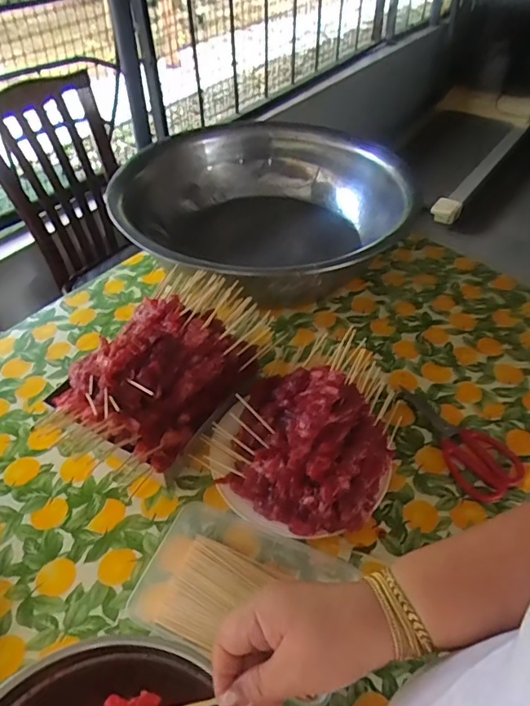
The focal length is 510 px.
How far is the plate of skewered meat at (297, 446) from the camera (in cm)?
73.0
